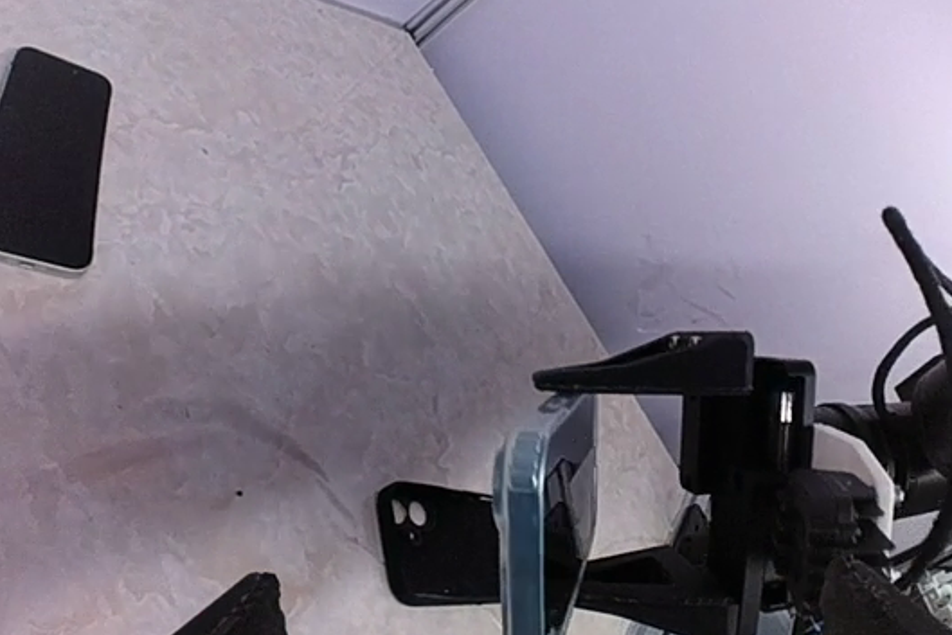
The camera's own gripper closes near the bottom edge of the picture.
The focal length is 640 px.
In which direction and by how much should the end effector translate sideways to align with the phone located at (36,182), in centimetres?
left: 25.8 centimetres
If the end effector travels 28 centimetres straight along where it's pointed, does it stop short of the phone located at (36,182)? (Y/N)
N
